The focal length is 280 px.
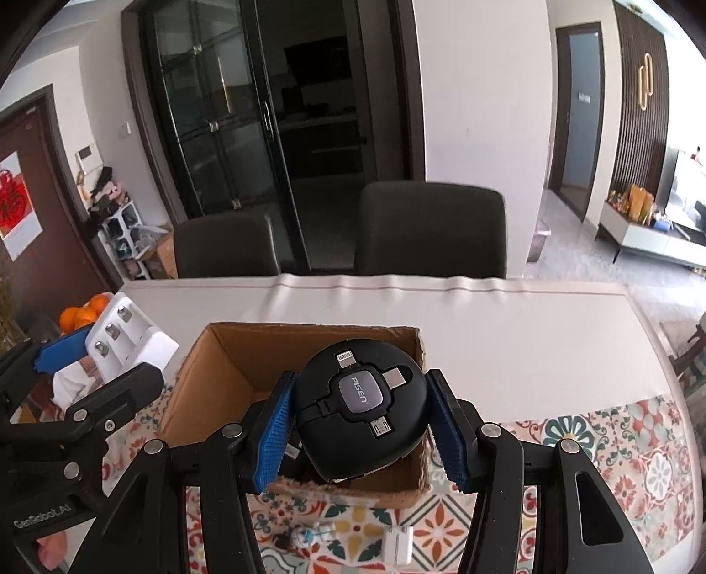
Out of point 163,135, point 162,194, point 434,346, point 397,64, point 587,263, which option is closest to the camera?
point 434,346

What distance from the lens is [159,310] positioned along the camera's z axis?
58.2 centimetres

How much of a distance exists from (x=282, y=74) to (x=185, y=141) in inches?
61.86

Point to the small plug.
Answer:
(398, 544)

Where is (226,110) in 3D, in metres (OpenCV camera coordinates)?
(-0.682, -0.959, 1.192)

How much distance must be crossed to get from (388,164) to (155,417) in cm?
146.0

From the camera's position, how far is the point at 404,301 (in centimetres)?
49.7

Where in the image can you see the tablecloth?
(631, 446)

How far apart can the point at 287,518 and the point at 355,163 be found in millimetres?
3022

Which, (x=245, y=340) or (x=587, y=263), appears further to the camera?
(x=587, y=263)

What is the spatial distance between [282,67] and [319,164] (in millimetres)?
1196

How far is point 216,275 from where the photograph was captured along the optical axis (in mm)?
690

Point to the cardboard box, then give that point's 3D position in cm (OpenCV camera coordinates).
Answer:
[220,378], at (-16.1, 10.7, 30.0)

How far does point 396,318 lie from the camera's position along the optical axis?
46.9 centimetres

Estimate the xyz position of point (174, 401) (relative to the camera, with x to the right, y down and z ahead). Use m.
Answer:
(-0.176, 0.108, 0.218)

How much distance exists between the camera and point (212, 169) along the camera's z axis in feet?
4.732

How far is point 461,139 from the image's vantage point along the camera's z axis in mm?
1046

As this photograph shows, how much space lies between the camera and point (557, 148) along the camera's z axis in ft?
7.809

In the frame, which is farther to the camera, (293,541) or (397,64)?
(397,64)

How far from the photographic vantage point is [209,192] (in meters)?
1.551

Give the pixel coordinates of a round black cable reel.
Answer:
[361, 410]
